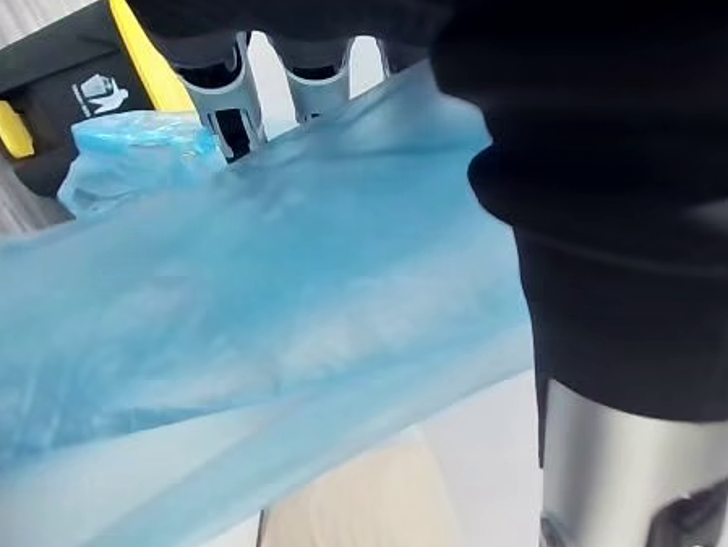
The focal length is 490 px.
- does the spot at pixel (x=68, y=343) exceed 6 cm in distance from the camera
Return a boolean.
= true
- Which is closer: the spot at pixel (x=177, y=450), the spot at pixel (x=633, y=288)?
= spot at pixel (x=633, y=288)
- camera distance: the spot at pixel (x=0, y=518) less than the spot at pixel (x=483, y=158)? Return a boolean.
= false
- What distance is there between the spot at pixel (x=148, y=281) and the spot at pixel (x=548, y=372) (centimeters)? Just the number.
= 8.5
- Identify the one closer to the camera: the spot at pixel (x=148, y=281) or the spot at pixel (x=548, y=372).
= spot at pixel (x=548, y=372)
